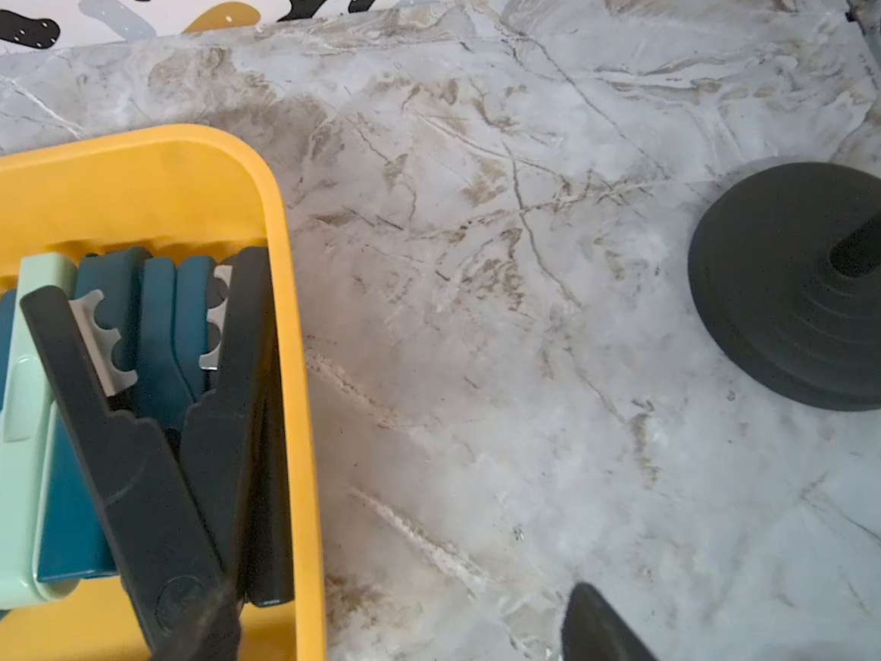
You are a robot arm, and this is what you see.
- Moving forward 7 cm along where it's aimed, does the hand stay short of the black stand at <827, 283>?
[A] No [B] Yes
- [B] Yes
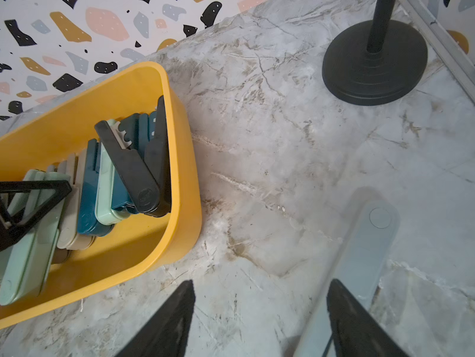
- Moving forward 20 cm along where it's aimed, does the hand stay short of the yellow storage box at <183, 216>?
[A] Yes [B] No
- [B] No
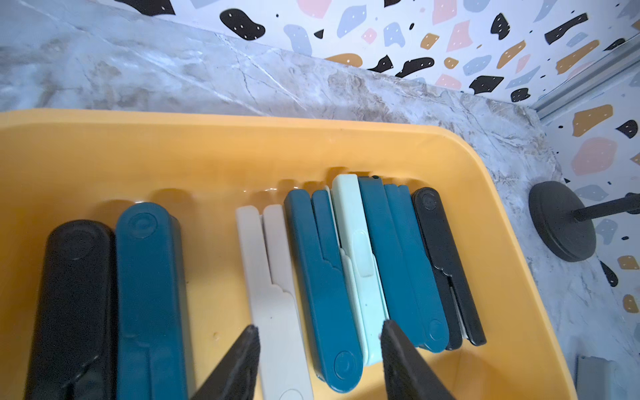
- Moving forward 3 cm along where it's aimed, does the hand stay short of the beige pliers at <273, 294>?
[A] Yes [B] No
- [A] Yes
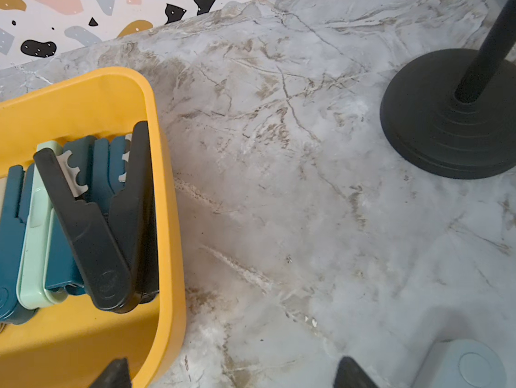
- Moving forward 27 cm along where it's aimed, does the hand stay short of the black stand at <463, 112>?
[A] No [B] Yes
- [A] No
